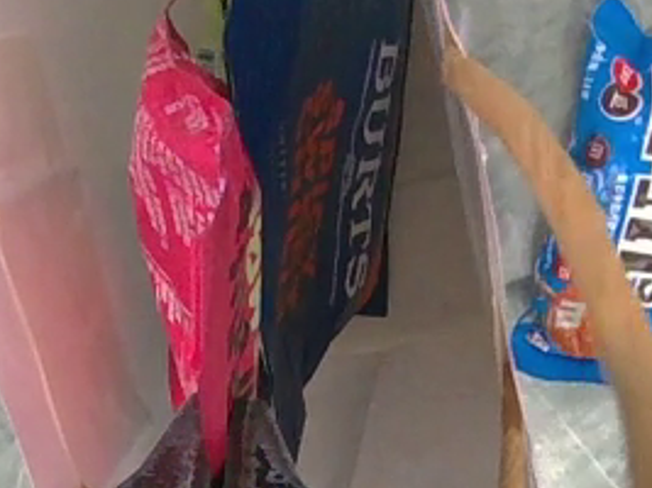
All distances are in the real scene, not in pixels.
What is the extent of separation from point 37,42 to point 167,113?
0.063m

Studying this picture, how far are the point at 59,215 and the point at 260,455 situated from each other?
9.4 centimetres

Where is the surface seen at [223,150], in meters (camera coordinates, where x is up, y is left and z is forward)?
(0.013, 0.014, 0.129)

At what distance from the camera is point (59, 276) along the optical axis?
0.182m

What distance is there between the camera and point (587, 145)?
31.5cm

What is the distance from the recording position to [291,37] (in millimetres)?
161

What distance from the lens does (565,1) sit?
0.329 m

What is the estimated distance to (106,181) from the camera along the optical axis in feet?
0.673

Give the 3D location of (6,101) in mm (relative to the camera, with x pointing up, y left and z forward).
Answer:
(26, 59, 175)

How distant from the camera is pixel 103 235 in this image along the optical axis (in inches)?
7.92

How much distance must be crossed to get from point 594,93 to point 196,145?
0.682 ft

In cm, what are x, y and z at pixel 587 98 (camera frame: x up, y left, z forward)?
(4.6, -8.3, 31.3)

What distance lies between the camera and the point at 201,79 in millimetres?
138

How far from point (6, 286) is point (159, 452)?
0.071m

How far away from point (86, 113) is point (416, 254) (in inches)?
6.77

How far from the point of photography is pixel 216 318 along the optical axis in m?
0.130

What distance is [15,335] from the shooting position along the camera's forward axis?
169 millimetres
